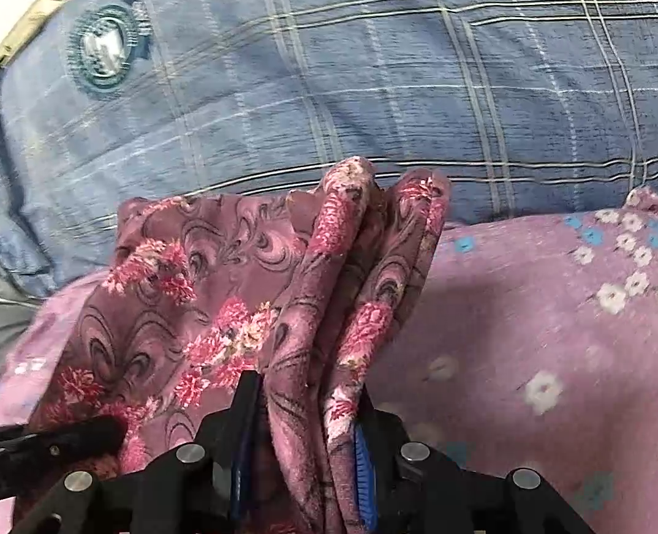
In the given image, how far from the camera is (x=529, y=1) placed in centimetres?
22.7

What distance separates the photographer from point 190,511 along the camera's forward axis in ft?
0.195

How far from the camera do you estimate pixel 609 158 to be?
27.1 cm

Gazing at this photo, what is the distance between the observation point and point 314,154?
349 millimetres

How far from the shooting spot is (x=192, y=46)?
0.321m

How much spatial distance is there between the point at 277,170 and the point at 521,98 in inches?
9.58

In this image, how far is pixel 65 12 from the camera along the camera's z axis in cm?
33.5

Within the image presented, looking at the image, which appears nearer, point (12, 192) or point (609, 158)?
point (609, 158)

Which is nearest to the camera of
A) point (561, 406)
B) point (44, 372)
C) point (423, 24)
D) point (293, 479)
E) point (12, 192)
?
point (293, 479)

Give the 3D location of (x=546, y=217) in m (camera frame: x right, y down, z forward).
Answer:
(0.194, -0.045, 0.294)

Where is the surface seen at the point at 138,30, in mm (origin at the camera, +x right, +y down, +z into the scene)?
(-206, -270, 323)

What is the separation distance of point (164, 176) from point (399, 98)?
0.902 feet

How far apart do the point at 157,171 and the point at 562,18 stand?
1.488 feet

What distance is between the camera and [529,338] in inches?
8.76

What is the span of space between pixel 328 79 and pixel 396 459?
31.3 cm

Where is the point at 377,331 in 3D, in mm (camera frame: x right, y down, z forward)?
(14, 18, 104)

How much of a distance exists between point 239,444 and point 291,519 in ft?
0.092

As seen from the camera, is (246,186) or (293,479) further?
(246,186)

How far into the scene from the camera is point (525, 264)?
0.266 metres

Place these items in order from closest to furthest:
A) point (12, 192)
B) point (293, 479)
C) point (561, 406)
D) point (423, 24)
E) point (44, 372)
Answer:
point (293, 479) < point (561, 406) < point (423, 24) < point (44, 372) < point (12, 192)

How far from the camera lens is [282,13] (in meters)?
0.287

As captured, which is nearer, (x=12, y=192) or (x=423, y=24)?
(x=423, y=24)

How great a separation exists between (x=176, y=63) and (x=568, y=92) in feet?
1.257
